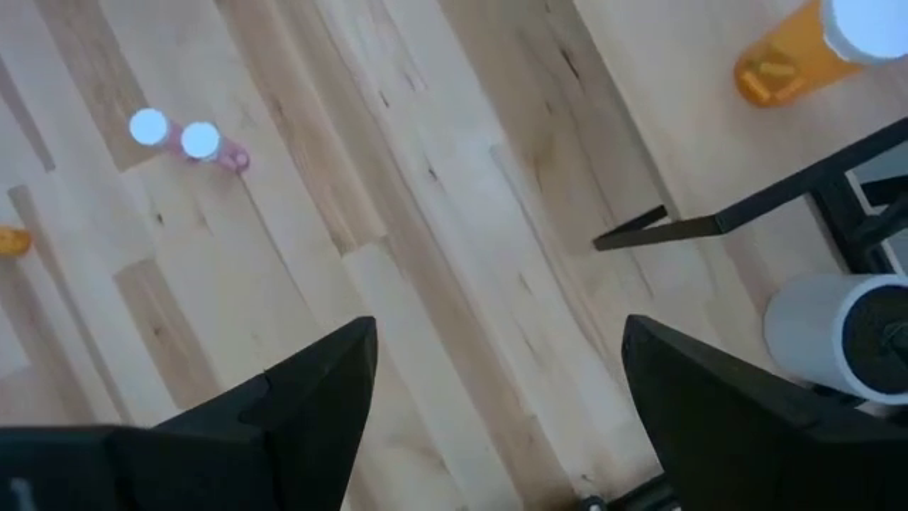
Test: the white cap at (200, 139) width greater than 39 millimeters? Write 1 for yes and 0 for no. 0
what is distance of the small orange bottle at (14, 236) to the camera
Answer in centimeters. 36.7 centimeters
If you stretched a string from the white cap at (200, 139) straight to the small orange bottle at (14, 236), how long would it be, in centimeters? 18.8 centimeters
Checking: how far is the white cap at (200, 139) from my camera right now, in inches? 12.9 inches
